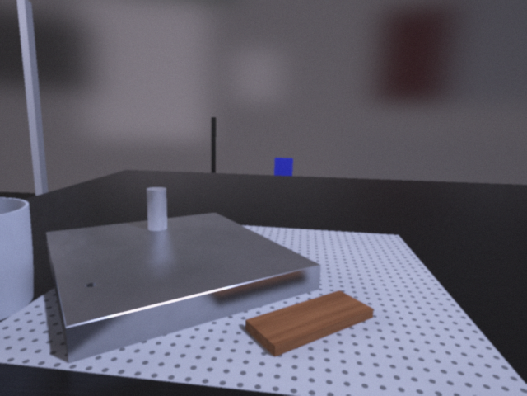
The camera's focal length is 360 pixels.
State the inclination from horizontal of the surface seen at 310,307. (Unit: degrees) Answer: 0
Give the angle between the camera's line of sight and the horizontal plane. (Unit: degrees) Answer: 11
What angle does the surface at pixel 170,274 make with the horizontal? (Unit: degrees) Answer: 0
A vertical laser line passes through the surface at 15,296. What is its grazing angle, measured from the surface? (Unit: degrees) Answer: 4
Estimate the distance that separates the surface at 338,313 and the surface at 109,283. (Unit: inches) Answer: 6.5
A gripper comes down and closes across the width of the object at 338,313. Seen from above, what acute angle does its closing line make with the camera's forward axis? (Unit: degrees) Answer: 34
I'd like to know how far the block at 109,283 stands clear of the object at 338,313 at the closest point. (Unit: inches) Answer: 0.8
